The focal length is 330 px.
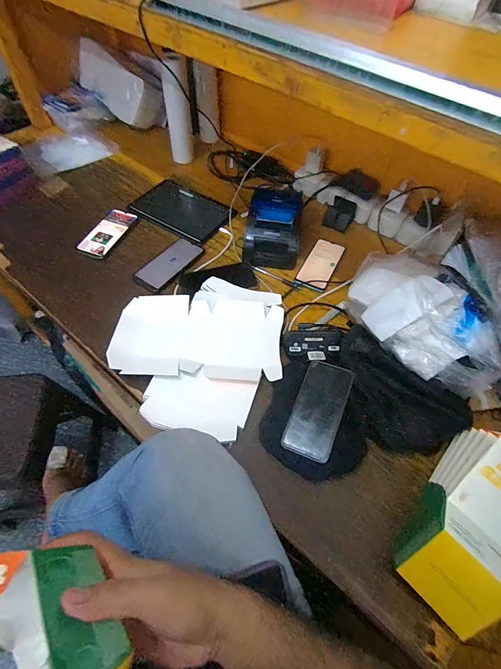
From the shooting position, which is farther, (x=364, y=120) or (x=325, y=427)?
(x=325, y=427)

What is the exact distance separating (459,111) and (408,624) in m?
0.64

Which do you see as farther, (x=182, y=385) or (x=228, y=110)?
(x=228, y=110)

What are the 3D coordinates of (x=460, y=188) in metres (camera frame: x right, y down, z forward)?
(0.447, -0.312, 0.706)

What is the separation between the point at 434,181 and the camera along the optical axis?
2.439 feet

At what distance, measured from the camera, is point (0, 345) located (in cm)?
143.3

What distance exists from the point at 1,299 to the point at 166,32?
4.047ft

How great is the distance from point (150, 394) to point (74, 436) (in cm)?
71.8

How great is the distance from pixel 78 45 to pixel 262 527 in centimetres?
135.0

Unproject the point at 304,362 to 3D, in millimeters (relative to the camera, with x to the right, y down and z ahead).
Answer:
(97, 51, 601)

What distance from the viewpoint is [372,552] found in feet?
1.57

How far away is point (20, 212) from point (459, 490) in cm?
114.4

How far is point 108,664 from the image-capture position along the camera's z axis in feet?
0.72

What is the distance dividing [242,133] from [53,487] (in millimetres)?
1147

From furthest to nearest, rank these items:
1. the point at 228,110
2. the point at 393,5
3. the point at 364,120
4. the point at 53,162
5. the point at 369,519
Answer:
the point at 228,110 → the point at 53,162 → the point at 393,5 → the point at 369,519 → the point at 364,120

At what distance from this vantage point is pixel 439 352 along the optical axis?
0.51 m

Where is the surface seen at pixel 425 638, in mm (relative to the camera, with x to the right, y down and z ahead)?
(221, 385, 420)

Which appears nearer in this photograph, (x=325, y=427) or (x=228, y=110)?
(x=325, y=427)

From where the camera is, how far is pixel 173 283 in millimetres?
738

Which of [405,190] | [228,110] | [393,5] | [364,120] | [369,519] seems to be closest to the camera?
[364,120]

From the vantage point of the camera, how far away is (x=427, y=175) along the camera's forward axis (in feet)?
2.46

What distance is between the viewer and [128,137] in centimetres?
100.7

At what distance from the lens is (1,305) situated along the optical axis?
4.449 ft
